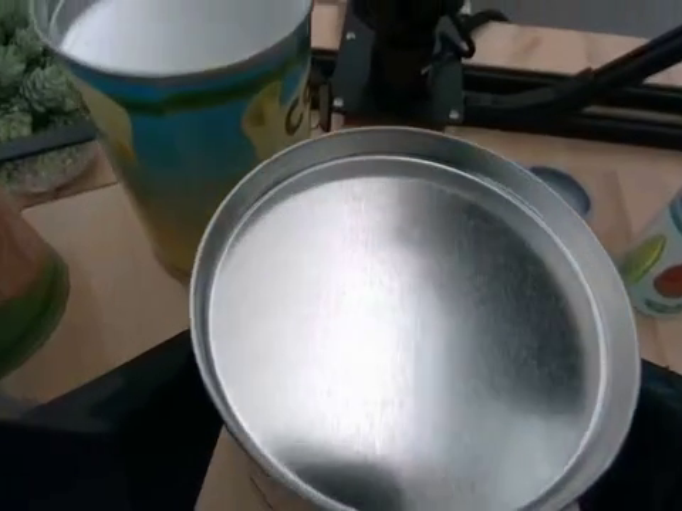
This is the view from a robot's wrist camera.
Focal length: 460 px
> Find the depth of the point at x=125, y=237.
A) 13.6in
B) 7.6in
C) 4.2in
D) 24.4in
B
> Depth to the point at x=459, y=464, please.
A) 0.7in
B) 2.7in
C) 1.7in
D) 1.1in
B
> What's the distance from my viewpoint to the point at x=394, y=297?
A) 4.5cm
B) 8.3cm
B
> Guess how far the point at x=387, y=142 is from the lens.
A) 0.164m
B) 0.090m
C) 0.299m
B
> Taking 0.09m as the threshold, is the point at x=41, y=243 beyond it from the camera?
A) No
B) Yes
B
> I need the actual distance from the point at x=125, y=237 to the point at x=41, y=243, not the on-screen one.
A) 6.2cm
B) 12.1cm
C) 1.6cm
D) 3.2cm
D
